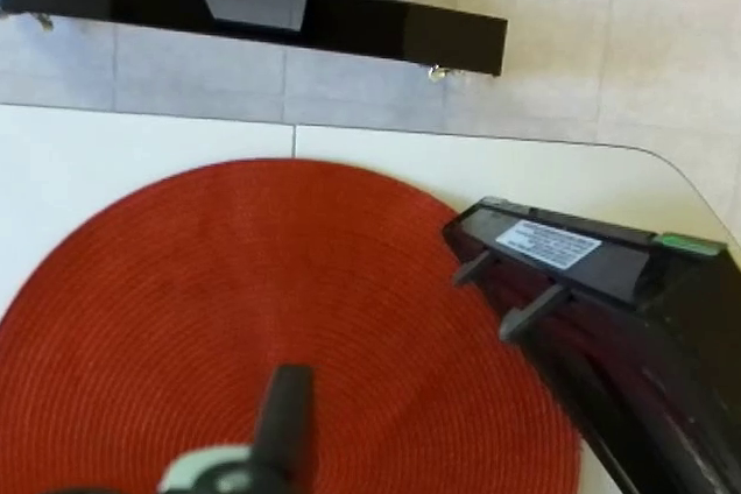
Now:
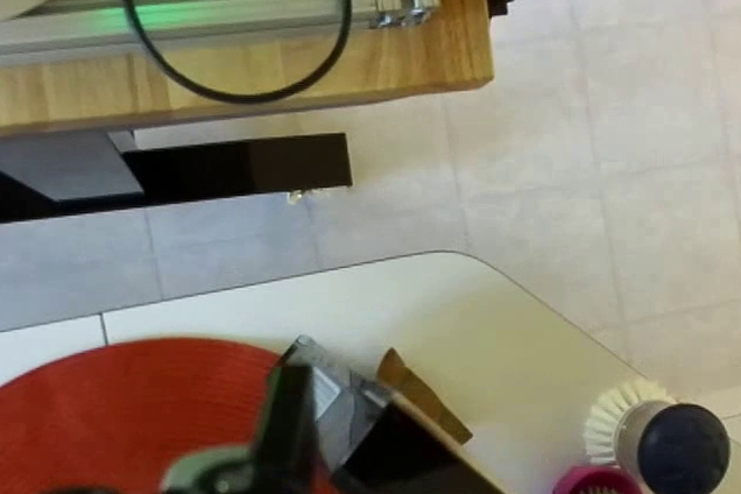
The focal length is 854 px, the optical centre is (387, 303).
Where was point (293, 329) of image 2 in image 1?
[476, 189]
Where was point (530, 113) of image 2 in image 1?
[693, 48]
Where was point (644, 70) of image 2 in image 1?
out of view
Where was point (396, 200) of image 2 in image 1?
[531, 105]
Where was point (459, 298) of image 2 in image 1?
[646, 202]
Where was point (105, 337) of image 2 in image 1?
[293, 149]
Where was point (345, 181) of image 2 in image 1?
[493, 70]
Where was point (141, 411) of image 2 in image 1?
[310, 232]
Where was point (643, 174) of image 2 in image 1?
out of view
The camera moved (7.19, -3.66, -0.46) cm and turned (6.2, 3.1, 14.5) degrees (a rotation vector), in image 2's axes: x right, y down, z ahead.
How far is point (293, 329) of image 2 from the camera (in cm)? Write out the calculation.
In image 1: (476, 189)
Lens distortion: small
Corrected for the turn = (476, 189) rotated by (-6.2, -3.1, -14.5) degrees = (410, 269)
Shift in x = 410 - 293 = 117 px
Pixels from centre = 410 - 387 = 23 px
Depth = (focal length * move right - pixels from centre * move ahead) / shift = (854 * 7.19 - 23 * (-0.46)) / 117 = (6140.26 - (-10.58)) / 117 = 6150.84 / 117 = 52.6 cm
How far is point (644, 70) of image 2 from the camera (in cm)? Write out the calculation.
In image 1: out of view, so can't triangulate
Depth: about 143.1 cm
